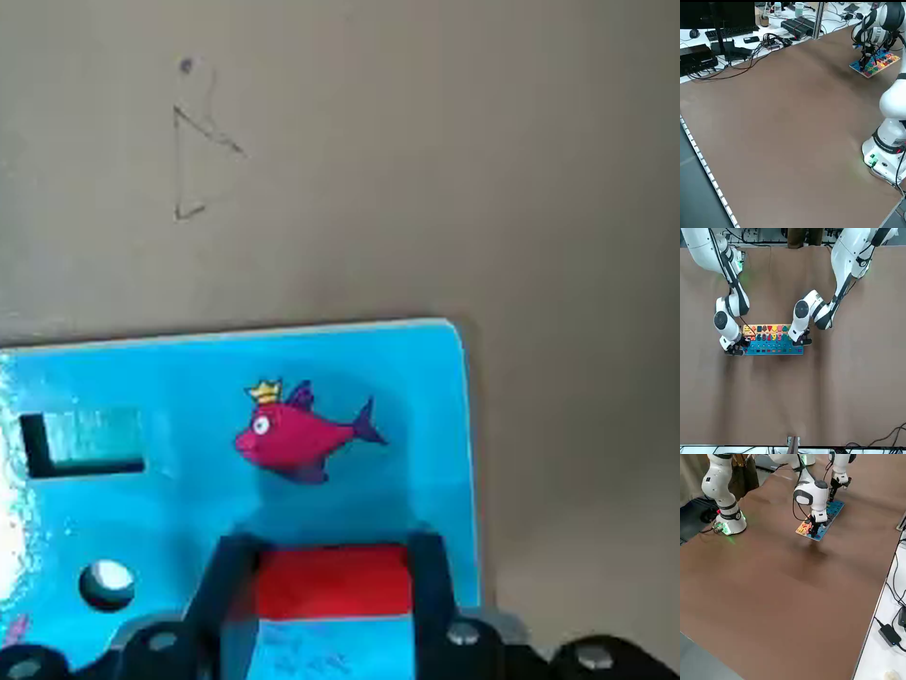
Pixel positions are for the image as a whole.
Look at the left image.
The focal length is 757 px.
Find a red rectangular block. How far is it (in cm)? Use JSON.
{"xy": [340, 583], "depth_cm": 15.4}
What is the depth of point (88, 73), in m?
0.148
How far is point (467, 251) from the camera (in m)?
0.153
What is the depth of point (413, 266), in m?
0.154
